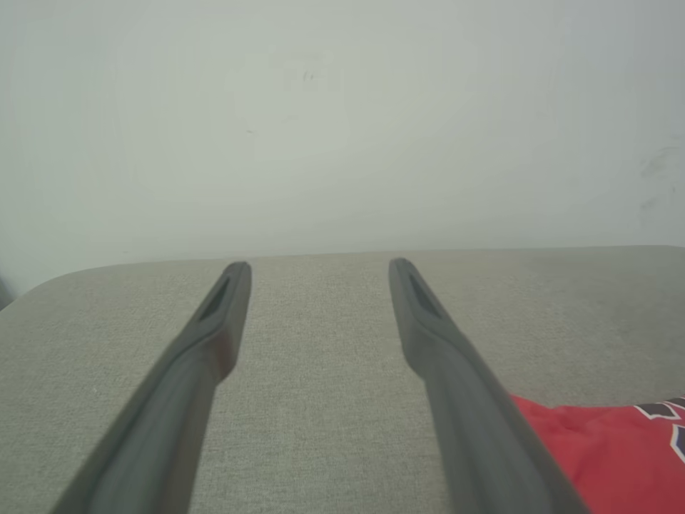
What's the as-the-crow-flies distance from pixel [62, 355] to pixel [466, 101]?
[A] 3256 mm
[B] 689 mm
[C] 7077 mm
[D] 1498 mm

B

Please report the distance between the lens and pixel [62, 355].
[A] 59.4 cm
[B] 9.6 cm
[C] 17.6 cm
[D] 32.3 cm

D

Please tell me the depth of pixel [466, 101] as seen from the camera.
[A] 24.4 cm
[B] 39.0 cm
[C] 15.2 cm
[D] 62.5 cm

D

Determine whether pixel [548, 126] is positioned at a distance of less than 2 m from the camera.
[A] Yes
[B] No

A

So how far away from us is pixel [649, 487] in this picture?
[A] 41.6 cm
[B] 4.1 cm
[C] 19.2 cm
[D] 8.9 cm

C

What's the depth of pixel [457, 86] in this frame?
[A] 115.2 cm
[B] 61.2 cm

B

